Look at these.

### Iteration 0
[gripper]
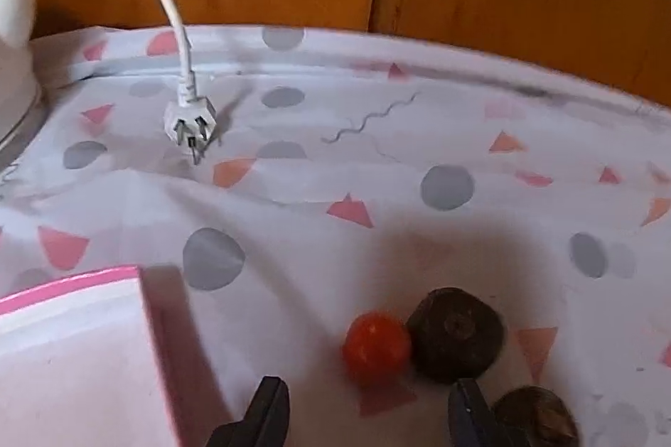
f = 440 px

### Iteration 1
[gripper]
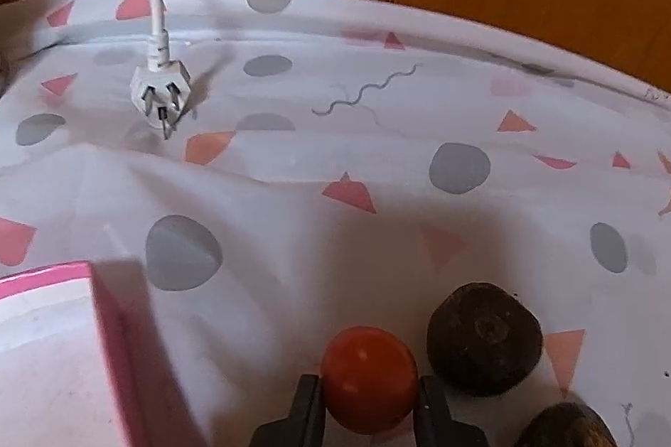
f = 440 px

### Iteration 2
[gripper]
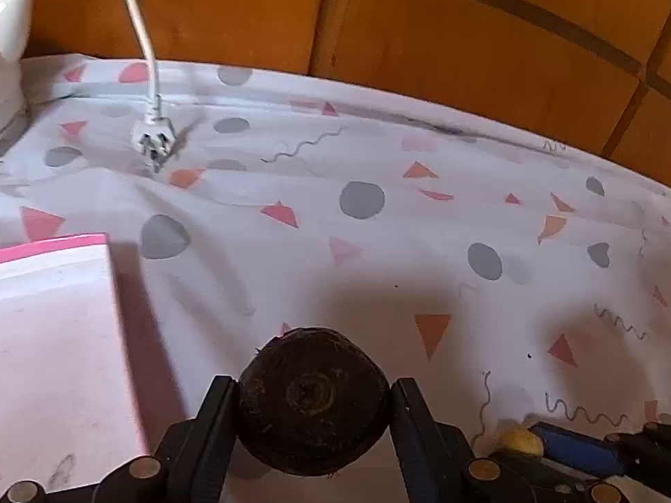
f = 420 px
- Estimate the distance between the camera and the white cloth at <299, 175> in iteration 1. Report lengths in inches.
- ~7.5 inches
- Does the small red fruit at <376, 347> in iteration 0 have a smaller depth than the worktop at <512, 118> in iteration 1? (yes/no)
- yes
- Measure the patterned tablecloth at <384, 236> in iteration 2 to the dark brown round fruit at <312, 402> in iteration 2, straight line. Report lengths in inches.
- ~7.5 inches
